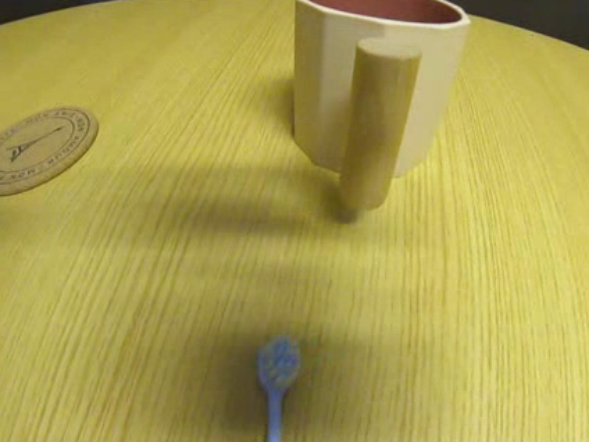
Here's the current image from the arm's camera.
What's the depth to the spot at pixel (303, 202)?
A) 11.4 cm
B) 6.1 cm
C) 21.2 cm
C) 21.2 cm
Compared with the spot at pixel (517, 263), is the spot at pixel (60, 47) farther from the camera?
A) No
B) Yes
B) Yes
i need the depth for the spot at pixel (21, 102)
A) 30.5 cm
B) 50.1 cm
A) 30.5 cm
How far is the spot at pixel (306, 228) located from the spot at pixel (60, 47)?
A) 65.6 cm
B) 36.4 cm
B) 36.4 cm
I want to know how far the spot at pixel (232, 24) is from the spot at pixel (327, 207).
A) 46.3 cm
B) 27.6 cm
B) 27.6 cm
